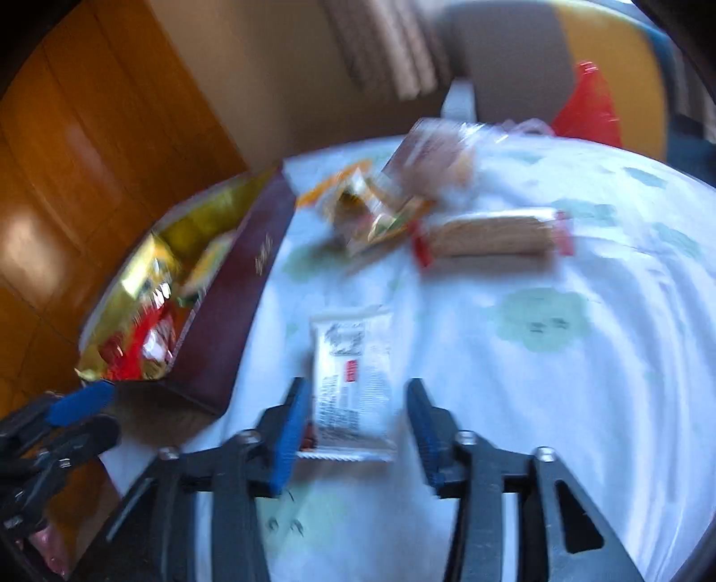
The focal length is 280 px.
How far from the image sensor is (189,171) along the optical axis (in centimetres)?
123.8

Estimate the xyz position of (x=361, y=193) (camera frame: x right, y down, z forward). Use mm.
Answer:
(4, -93, 201)

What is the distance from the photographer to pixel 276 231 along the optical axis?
250mm

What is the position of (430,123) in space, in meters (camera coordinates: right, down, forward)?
(0.068, -0.174, 0.203)

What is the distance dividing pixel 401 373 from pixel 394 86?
38.91 inches

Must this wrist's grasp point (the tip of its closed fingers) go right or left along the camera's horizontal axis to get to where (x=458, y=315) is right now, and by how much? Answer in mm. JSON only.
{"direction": "right", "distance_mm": 56}

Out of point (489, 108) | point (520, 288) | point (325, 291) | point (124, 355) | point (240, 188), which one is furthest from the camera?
point (489, 108)

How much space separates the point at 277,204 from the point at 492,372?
24.3cm

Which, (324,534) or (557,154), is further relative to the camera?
(557,154)

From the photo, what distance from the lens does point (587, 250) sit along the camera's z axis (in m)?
0.13

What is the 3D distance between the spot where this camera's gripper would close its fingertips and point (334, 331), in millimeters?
30

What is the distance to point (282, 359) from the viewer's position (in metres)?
0.17

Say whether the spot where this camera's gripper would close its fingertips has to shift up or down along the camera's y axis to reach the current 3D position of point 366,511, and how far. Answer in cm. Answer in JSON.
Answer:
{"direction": "down", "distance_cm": 5.2}

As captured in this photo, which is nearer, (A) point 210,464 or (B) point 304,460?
(A) point 210,464

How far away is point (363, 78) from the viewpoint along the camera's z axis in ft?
2.49

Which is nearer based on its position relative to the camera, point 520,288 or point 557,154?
point 520,288

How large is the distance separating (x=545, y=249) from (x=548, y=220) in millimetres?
19

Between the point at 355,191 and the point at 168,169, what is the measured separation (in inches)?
61.59

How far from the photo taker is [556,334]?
0.383 ft

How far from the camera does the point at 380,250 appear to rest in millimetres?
203

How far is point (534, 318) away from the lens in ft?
0.42

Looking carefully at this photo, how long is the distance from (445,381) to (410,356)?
0.02m

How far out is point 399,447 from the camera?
0.373ft

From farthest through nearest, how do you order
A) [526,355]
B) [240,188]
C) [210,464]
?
1. [240,188]
2. [526,355]
3. [210,464]

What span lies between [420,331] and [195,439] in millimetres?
164

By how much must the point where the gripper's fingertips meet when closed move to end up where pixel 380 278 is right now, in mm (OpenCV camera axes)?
(15, -59, 55)

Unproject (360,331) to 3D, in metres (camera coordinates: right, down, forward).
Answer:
(0.002, 0.009, 0.130)
